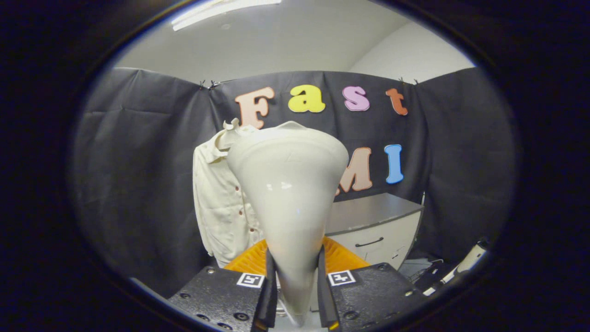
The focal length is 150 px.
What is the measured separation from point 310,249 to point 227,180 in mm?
474

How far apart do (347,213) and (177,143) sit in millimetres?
922

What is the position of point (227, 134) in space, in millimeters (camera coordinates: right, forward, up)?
(-268, 499, 148)

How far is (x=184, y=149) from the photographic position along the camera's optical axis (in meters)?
0.619

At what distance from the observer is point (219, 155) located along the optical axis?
18.50 inches

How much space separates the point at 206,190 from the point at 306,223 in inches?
20.25

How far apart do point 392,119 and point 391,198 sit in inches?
25.70

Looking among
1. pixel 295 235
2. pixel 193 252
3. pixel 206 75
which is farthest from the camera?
pixel 206 75

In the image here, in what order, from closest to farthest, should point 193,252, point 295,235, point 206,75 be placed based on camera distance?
point 295,235 < point 193,252 < point 206,75

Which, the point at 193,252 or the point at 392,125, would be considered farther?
the point at 392,125

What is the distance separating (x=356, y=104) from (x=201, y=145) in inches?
37.04

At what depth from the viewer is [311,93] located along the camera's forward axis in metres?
0.843

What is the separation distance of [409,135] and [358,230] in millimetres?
946

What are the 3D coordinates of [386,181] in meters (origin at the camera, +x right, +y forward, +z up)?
(0.591, 0.887, -0.098)

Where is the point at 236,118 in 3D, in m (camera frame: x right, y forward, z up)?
(-0.238, 0.498, 0.220)

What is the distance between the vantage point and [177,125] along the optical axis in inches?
22.58

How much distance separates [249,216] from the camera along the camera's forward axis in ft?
1.587

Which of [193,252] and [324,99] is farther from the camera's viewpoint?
[324,99]

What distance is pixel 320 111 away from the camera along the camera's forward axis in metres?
0.856

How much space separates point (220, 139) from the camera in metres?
0.495

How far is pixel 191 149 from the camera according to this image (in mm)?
668

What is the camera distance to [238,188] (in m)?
0.489
